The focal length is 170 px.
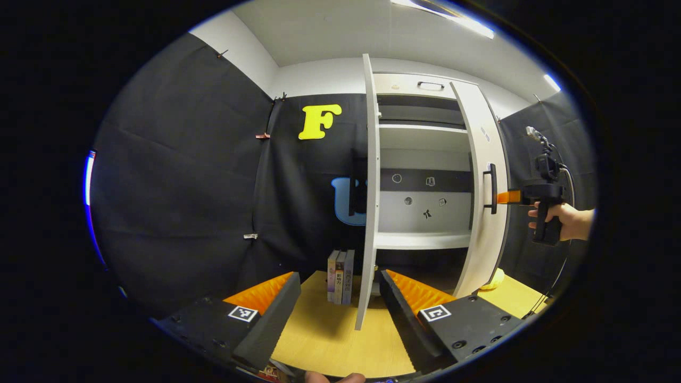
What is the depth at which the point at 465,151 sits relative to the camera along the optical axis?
2.305 ft

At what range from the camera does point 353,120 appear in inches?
39.80

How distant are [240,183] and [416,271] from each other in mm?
1067

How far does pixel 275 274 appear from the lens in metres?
1.004

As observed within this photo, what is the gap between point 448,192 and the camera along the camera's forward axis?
75.1 cm

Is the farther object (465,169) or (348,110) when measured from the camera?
(348,110)

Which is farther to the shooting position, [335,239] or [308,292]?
[335,239]

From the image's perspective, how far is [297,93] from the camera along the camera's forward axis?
3.860ft

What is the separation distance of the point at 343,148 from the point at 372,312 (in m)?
0.981

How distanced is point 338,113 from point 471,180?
955 mm

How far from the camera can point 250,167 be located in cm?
96.0

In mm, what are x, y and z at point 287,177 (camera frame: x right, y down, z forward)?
(-342, -119, 1045)

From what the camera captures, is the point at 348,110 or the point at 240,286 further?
the point at 348,110

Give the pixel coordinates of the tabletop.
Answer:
[330, 340]

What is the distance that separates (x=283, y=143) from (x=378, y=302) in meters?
1.171

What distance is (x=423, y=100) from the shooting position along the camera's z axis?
21.61 inches

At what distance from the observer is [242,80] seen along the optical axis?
0.723 metres

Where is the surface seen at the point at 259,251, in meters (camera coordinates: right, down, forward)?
(-0.531, 0.432, 0.966)
